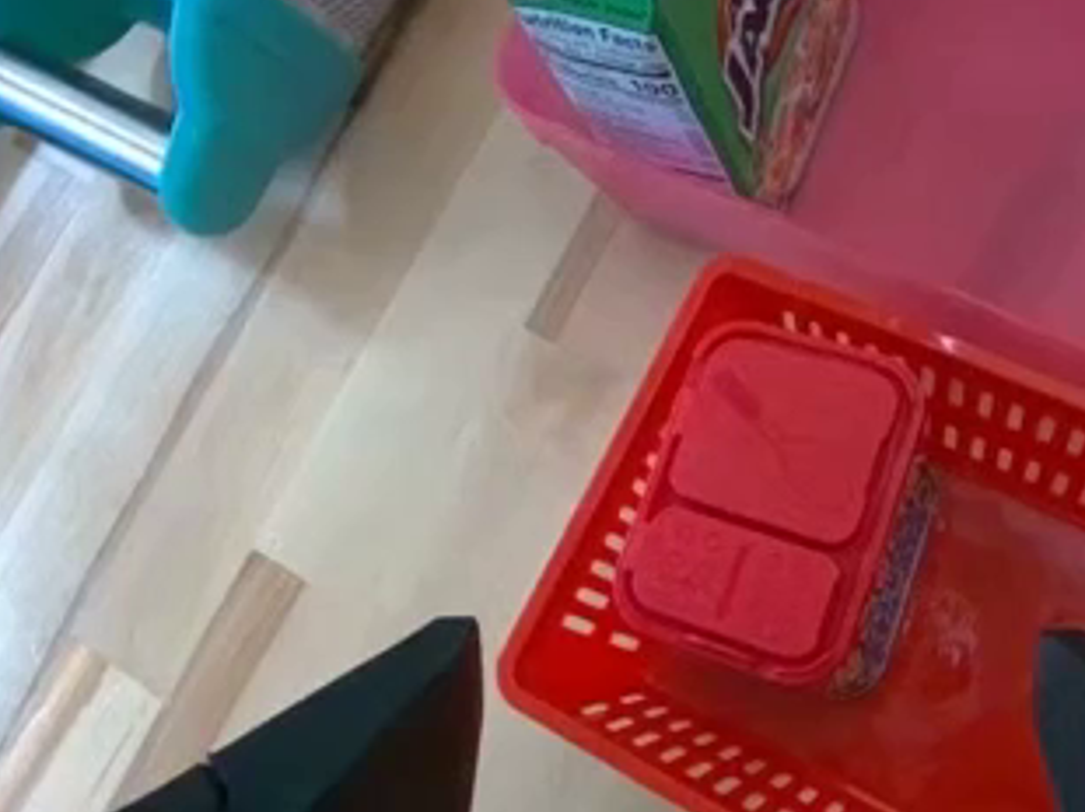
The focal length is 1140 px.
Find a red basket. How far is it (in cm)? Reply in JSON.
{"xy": [883, 789], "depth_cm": 27.8}
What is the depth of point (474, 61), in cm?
35.9
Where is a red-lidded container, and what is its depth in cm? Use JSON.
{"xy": [792, 432], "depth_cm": 21.7}
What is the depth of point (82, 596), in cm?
35.4
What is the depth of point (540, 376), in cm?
32.9
